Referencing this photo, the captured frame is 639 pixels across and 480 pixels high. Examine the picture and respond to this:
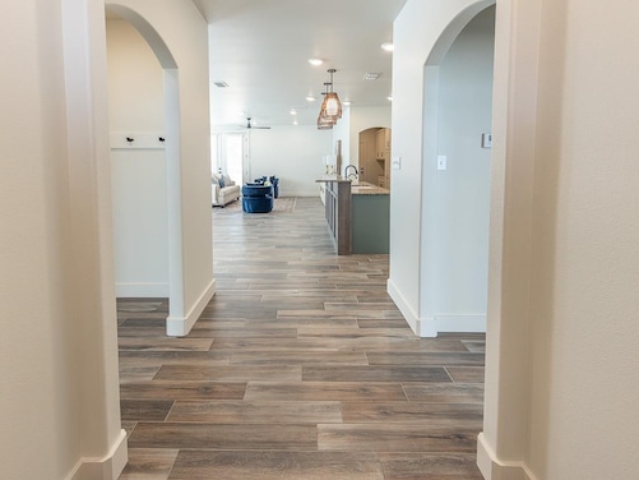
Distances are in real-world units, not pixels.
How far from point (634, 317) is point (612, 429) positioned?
1.08ft

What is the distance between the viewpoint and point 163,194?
4.32 meters

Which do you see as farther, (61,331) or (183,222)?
(183,222)

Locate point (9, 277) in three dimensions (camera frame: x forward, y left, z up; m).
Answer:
(1.34, 0.90, -0.11)

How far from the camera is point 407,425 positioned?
230 centimetres

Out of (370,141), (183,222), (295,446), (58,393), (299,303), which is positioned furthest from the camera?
(370,141)

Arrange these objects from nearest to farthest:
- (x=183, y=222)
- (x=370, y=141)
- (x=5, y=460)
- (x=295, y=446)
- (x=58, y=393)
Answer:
(x=5, y=460) < (x=58, y=393) < (x=295, y=446) < (x=183, y=222) < (x=370, y=141)

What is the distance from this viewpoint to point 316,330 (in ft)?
12.0

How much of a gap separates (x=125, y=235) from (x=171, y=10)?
6.97ft

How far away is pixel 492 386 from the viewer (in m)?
1.86

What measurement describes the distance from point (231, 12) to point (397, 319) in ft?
9.64

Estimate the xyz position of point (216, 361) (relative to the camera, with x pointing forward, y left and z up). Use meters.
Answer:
(3.03, 0.67, -0.79)

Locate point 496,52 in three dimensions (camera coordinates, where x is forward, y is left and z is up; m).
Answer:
(1.81, -0.68, 0.72)

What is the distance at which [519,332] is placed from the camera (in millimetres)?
1778

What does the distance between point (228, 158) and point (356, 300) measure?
43.4 ft

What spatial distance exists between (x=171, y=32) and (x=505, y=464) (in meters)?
3.10

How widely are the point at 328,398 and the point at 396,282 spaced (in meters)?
2.01

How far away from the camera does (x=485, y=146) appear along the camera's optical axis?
350cm

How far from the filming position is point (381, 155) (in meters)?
13.1

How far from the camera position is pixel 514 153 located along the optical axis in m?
1.72

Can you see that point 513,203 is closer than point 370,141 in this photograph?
Yes

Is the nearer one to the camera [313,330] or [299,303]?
[313,330]

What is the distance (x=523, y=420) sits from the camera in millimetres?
1800
